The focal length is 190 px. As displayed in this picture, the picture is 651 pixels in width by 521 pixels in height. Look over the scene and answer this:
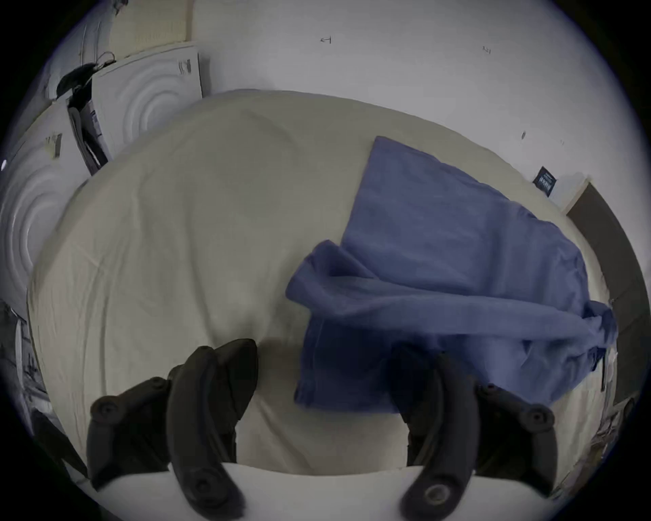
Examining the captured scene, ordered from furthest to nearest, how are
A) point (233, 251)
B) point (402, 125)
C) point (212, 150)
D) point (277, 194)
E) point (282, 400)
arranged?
point (402, 125) → point (212, 150) → point (277, 194) → point (233, 251) → point (282, 400)

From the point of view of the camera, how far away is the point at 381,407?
0.088m

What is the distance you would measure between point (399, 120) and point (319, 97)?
295 millimetres

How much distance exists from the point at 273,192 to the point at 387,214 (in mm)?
111

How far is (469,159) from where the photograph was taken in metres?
0.352

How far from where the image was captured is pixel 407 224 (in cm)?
16.9

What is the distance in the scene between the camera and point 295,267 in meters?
0.131

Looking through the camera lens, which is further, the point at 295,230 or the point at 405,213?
the point at 405,213

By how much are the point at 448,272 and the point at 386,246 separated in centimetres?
6.2

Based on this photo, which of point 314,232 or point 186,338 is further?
point 314,232

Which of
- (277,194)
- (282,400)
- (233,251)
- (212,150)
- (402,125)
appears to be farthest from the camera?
(402,125)

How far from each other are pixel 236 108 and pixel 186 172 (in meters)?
0.353

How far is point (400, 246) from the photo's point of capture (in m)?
0.152

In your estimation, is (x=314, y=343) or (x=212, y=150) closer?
(x=314, y=343)

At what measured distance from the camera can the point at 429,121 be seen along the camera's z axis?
0.578 metres

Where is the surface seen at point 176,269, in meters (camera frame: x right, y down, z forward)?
(-0.115, 0.006, 0.120)

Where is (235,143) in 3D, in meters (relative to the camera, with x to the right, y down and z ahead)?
(-0.135, -0.177, 0.234)

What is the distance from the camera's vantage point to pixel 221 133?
0.260 m

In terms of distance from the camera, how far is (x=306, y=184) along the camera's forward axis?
0.605 feet

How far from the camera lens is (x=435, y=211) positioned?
0.186m

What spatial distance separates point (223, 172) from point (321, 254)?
0.160 metres

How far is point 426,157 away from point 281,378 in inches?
12.60

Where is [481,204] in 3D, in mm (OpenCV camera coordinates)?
(216, -80, 203)
